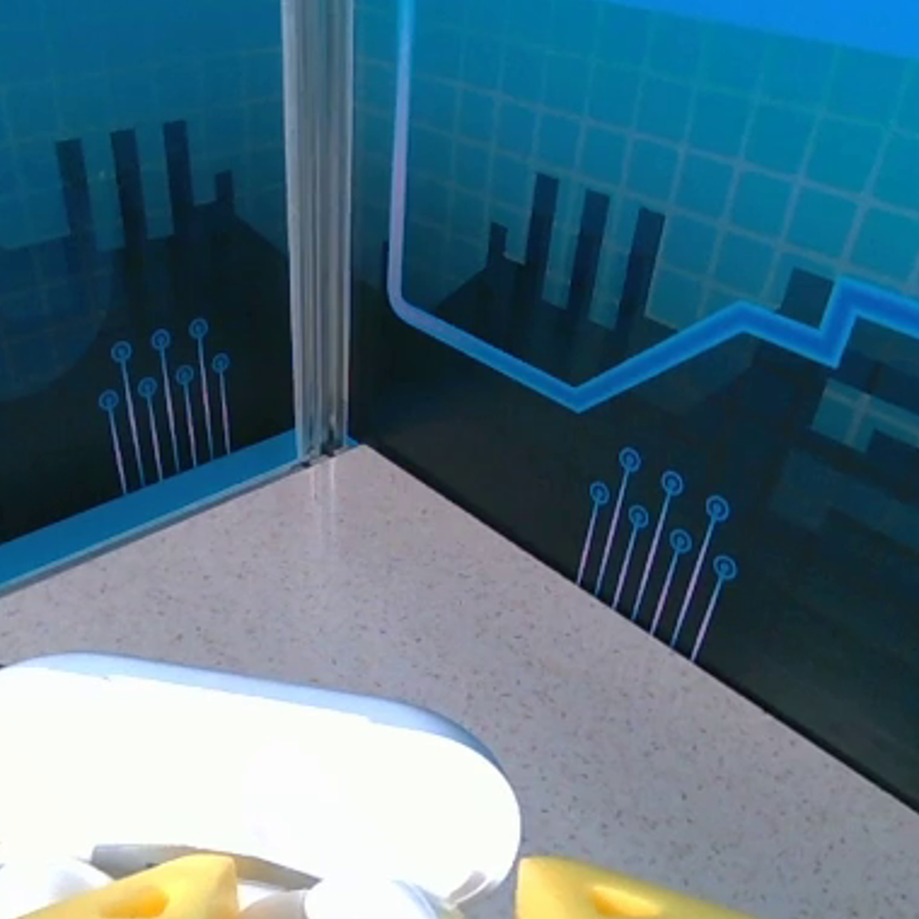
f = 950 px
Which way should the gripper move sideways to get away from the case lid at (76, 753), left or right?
right
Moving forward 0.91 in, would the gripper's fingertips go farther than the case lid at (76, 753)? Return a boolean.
True
